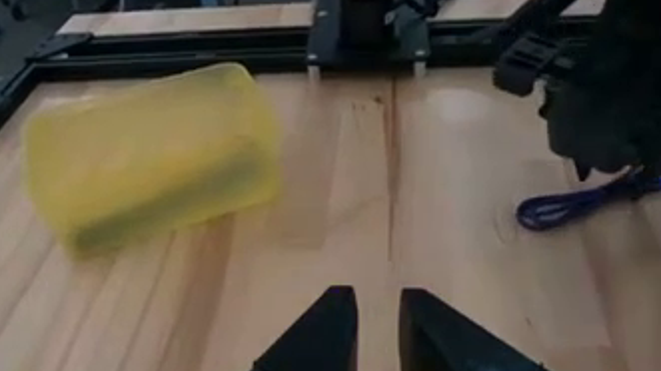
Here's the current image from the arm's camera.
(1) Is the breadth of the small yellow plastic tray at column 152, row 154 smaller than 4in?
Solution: No.
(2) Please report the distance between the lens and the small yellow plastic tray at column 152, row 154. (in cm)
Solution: ~50.2cm.
